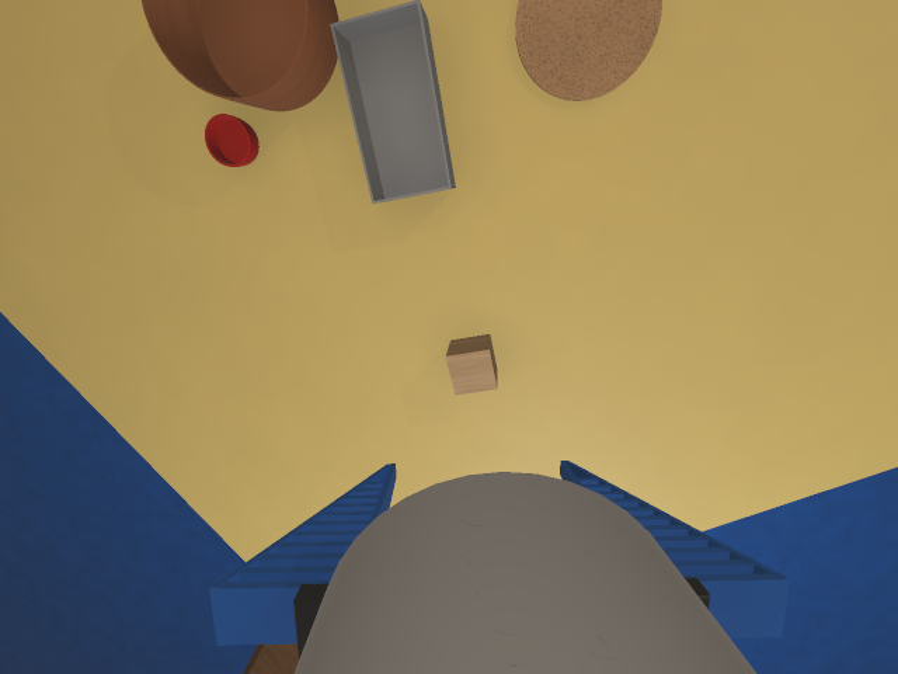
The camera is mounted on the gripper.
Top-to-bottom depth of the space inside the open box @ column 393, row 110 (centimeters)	3.0 centimetres
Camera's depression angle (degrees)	68°
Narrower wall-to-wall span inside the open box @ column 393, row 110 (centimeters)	5.5 centimetres
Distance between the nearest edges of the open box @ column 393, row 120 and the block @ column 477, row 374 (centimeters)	12.2 centimetres
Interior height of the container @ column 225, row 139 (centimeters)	1.1 centimetres
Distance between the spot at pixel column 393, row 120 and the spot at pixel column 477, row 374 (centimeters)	20.2 centimetres
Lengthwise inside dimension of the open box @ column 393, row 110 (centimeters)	10.6 centimetres
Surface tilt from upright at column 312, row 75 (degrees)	1°
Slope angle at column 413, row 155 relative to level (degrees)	0°
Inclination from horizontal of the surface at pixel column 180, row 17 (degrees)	89°
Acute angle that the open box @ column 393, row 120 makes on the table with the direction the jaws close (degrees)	81°
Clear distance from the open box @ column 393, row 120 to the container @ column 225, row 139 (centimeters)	8.6 centimetres
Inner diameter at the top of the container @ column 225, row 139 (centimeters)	3.3 centimetres
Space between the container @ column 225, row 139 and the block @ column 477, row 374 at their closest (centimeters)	21.3 centimetres
